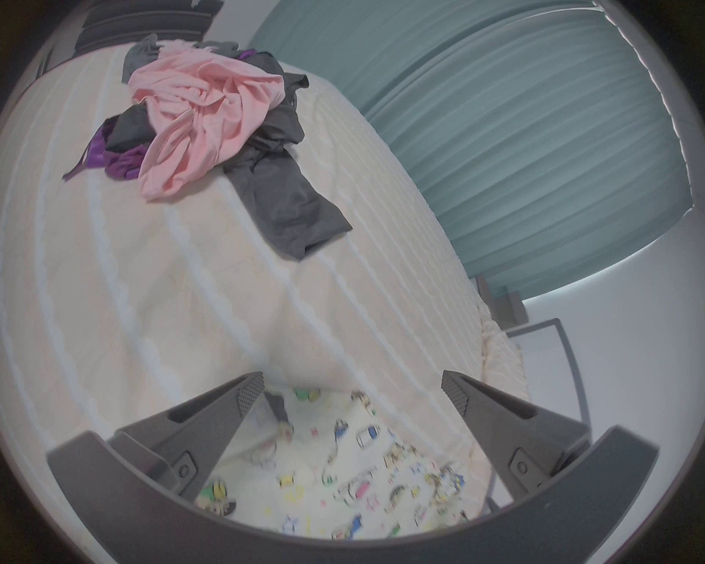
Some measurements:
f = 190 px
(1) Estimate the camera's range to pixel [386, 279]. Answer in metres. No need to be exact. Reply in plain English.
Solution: The distance from the camera to pixel [386, 279] is 0.36 m.
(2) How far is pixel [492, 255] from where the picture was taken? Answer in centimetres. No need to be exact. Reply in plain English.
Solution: In camera coordinates, pixel [492, 255] has a depth of 116 cm.
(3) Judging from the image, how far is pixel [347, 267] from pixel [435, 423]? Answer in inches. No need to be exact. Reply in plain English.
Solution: distance from pixel [347, 267] to pixel [435, 423] is roughly 14 in
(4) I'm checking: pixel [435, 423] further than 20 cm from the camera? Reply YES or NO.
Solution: YES.
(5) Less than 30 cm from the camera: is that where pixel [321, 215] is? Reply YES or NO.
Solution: YES.
